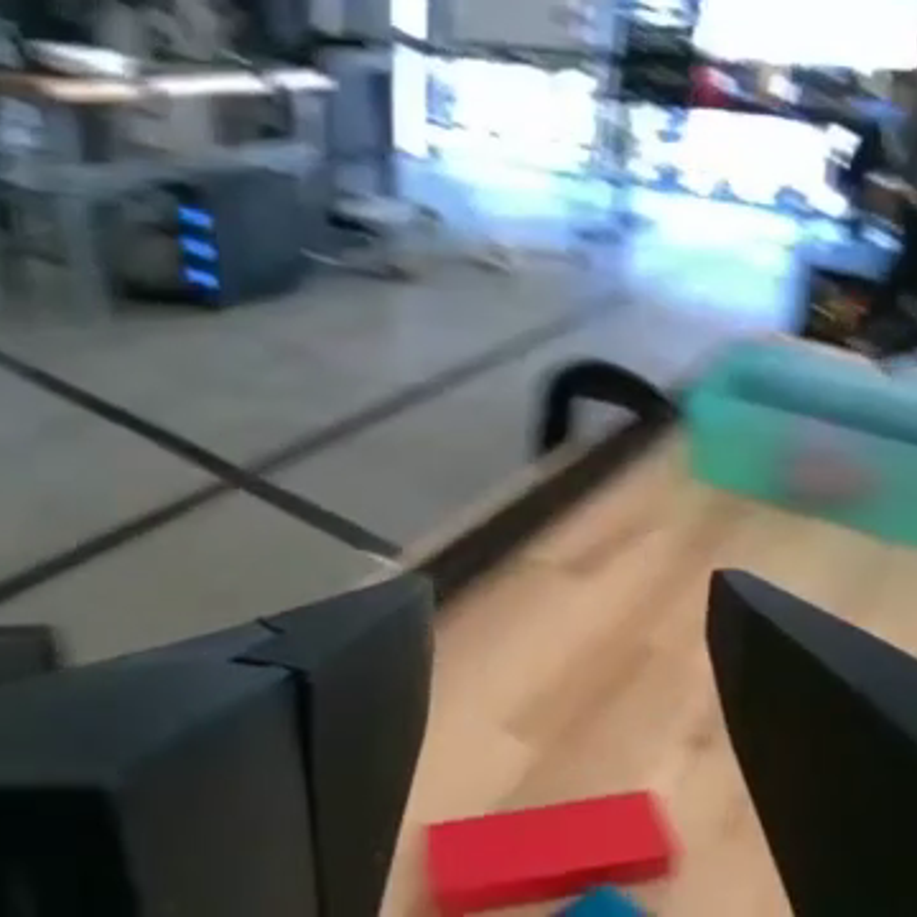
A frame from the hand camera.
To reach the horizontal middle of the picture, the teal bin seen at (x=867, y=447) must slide left.
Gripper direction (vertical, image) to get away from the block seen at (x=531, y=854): up.
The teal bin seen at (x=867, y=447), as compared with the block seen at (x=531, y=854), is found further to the right in the image.
